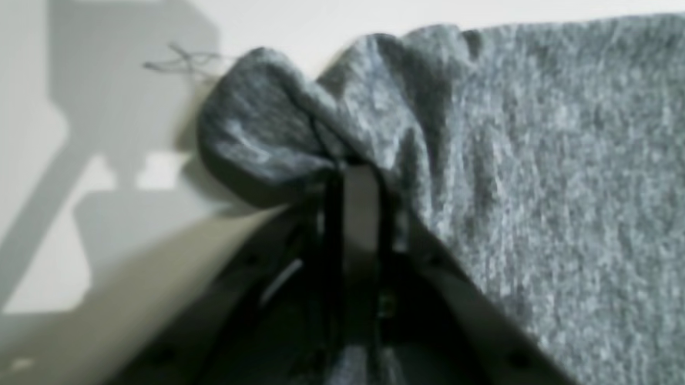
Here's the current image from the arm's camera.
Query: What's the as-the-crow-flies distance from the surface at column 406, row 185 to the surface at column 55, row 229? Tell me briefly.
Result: Straight line: 9.5 centimetres.
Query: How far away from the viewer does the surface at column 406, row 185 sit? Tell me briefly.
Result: That's 11.2 centimetres.
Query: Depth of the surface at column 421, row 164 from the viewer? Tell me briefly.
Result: Close to 11.2 centimetres.
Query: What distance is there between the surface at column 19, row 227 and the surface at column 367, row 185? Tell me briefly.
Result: approx 9.4 centimetres
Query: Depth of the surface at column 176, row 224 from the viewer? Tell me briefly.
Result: 11.5 centimetres, roughly.
